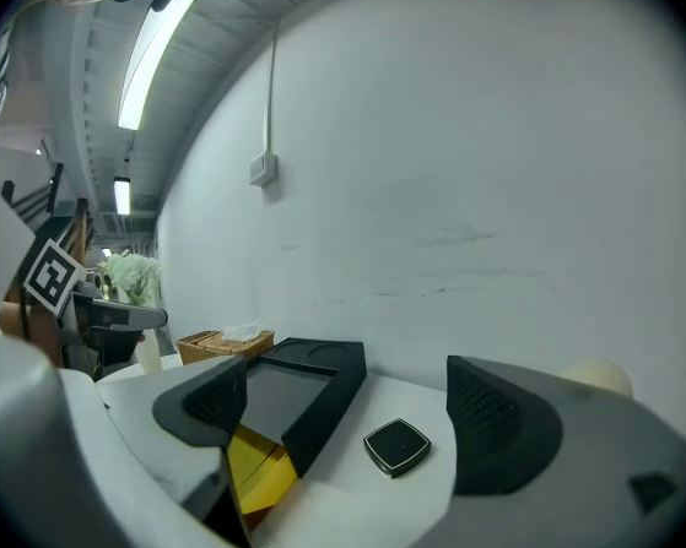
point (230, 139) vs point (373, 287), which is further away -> Point (230, 139) is further away.
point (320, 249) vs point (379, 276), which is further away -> Point (320, 249) is further away.
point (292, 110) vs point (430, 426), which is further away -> Point (292, 110) is further away.
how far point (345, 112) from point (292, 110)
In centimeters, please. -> Somewhere around 22.5 centimeters.
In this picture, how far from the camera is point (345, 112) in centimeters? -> About 37.7 centimeters from the camera.
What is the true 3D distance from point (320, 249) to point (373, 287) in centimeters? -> Approximately 16.1 centimeters.
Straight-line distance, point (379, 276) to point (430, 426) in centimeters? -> Looks like 27.4 centimeters.
